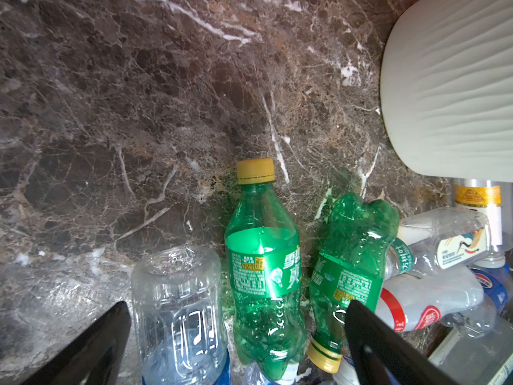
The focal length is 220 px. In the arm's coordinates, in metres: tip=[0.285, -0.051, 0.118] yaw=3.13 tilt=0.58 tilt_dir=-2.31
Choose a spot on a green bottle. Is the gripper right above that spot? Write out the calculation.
Green bottle: at (262, 269)
Going straight down, the gripper lands at: (200, 268)
Offset right in the image ≈ 0.044 m
Offset up in the image ≈ -0.006 m
Image right, in the arm's axes = (cos(yaw), sin(yaw)) = (cos(3.13), sin(3.13)) = (-1.000, 0.012)
Image up, in the arm's axes = (-sin(yaw), cos(yaw)) = (-0.012, -1.000)
Move = offset right · image right + offset up · image up = 0.044 · (-1.000, 0.012) + (-0.006) · (-0.012, -1.000) = (-0.044, 0.007) m
Goal = tip + move = (0.285, -0.051) + (-0.044, 0.007) = (0.241, -0.044) m
Length of the move = √((-0.044)² + 0.007²) = 0.045 m
Lined up (within 0.02 m)? 0.045 ≥ 0.02, so no
